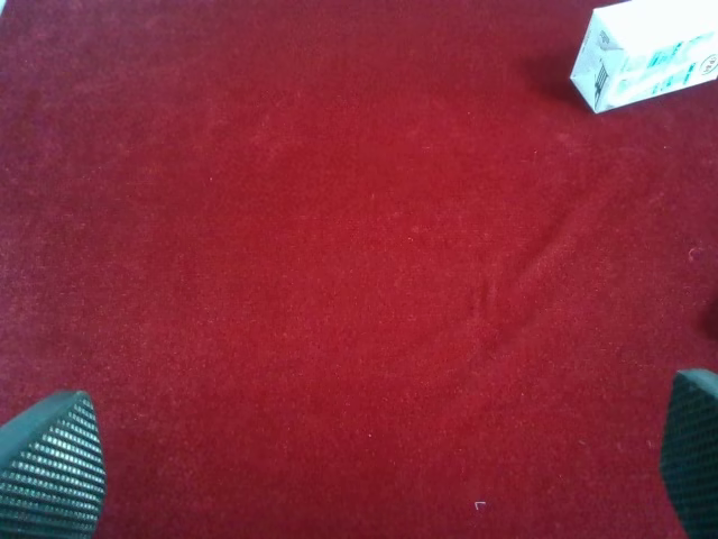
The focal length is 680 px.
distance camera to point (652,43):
45.6 cm.
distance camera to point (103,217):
44.0 cm.
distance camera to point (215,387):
38.0 cm.
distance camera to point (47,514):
10.2 cm.
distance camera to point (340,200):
45.3 cm.
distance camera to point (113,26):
54.0 cm.
